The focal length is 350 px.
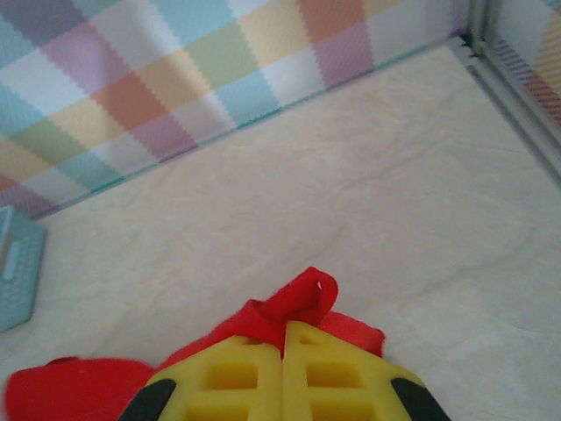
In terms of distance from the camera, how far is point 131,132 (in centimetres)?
61.1

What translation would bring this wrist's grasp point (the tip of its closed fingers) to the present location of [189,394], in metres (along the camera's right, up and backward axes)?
(-0.017, 0.003, 0.033)

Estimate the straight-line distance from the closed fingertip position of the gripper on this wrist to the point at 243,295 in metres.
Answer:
0.382

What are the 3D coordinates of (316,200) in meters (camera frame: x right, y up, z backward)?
(0.057, 0.016, -0.490)

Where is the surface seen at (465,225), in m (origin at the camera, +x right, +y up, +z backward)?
(0.220, -0.017, -0.400)

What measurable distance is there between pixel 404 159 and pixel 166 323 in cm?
40.3

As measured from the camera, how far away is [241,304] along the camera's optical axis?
0.459 m

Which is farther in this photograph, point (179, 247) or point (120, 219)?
point (120, 219)

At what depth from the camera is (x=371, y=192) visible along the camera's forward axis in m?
0.465

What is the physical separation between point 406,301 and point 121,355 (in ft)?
1.304

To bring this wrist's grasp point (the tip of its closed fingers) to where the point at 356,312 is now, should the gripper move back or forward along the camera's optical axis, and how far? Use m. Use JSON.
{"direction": "forward", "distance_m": 0.307}

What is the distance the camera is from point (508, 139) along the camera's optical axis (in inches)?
16.88

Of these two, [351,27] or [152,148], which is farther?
[152,148]

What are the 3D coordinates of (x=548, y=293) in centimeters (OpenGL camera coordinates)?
(27.2, -8.2, -34.1)

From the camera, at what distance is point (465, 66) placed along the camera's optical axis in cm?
50.8

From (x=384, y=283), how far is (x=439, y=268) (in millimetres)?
63

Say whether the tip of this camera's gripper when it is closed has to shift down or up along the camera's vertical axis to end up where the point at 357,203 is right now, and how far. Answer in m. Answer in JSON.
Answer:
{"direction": "up", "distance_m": 0.046}

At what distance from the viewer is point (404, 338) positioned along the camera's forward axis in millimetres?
369

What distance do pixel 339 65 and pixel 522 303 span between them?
430 mm

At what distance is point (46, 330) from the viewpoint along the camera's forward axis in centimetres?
56.7

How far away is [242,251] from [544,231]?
0.364 meters

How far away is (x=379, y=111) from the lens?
52.3 centimetres

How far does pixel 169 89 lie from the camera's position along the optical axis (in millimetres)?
556

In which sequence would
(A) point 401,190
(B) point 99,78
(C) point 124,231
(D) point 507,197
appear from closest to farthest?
(D) point 507,197 < (A) point 401,190 < (B) point 99,78 < (C) point 124,231

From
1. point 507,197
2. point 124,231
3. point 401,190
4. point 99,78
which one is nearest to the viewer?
point 507,197

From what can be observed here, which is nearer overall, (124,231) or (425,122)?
(425,122)

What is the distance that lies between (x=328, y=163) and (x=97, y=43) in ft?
1.206
